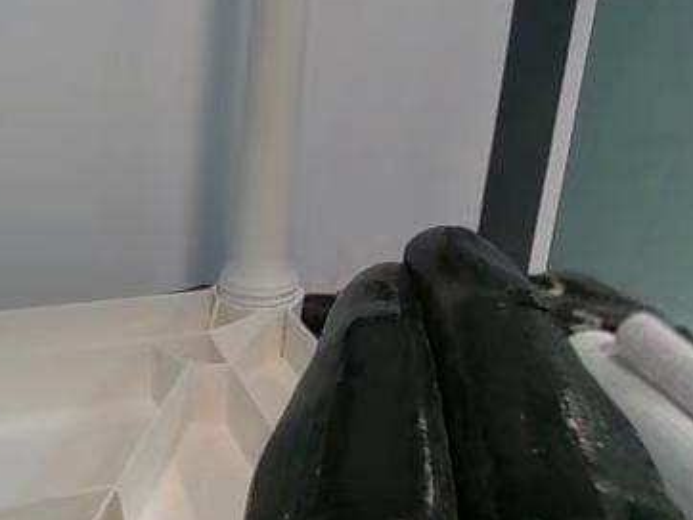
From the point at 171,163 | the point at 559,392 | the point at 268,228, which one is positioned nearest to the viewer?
the point at 559,392

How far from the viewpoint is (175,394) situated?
0.343 metres

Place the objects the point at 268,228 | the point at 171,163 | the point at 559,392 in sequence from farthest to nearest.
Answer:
the point at 171,163
the point at 268,228
the point at 559,392

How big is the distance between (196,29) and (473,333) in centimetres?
44.8

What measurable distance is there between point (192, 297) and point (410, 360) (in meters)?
0.304

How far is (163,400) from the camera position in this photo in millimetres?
349

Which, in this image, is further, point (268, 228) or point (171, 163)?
point (171, 163)

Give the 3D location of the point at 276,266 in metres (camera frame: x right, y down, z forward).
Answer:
(-0.034, 0.004, 0.370)

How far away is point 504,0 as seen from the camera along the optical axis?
0.577m

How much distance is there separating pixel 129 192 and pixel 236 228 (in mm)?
166

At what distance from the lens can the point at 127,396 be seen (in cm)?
36.6

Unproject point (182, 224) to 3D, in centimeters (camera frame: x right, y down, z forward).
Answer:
(-11.3, -2.4, 52.4)

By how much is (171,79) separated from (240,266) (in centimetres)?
17.9

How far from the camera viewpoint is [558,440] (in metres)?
0.062

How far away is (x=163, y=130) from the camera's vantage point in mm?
495

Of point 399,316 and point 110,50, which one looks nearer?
point 399,316

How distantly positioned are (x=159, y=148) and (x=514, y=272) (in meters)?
0.440

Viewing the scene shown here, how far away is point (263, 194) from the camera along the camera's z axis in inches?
14.19

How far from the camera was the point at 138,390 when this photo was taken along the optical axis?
367 millimetres

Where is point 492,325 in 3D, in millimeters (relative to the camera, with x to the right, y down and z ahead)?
(14, 6, 73)

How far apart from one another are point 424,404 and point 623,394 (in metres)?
0.052

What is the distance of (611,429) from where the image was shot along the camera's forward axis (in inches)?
2.51

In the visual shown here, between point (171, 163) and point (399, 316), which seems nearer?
point (399, 316)
